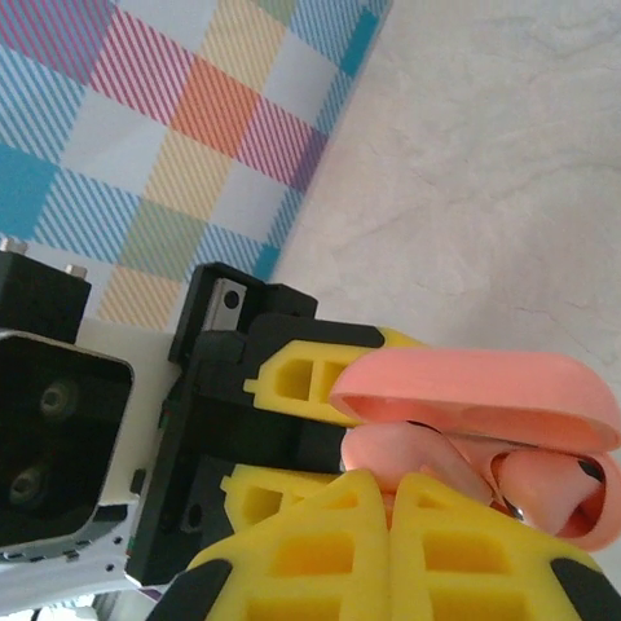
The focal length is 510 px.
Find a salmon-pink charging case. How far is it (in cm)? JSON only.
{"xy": [511, 406], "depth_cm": 8.6}
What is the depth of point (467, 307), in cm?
43.6
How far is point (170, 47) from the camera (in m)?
0.558
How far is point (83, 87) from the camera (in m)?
0.522
